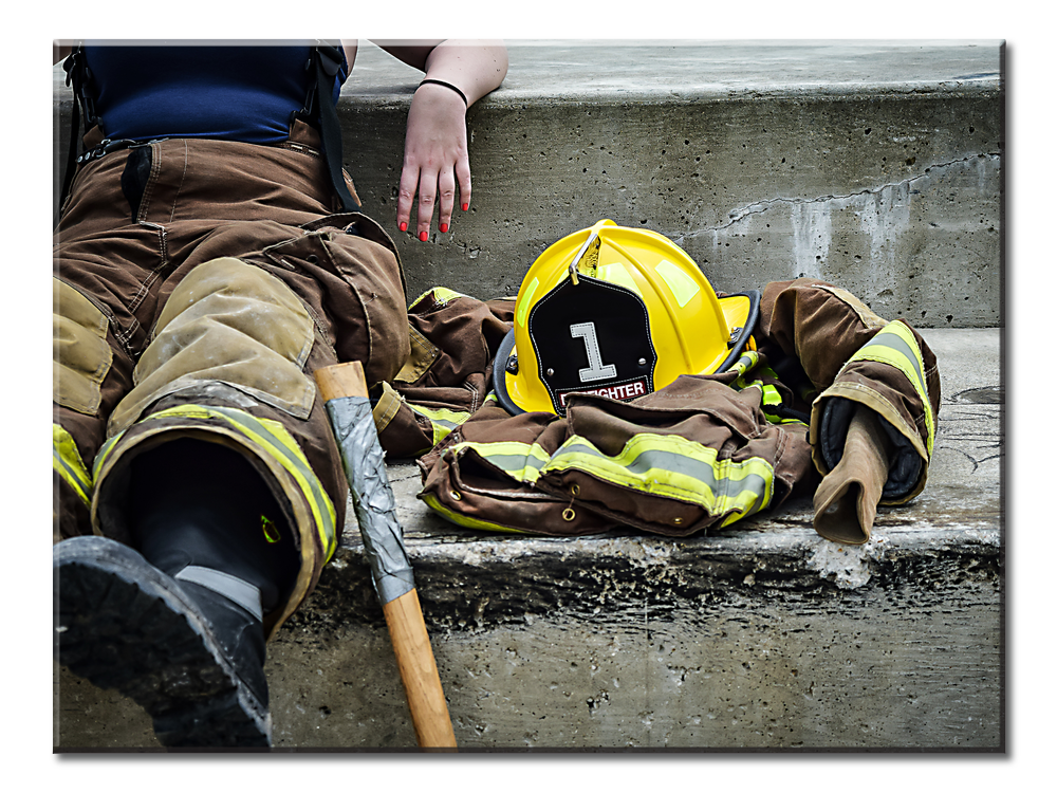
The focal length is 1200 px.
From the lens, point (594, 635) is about 4.3 feet away.
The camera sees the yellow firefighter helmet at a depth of 5.3 feet.
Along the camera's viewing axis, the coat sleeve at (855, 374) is 4.5 feet out.
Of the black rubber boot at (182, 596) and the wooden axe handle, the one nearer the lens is the black rubber boot.
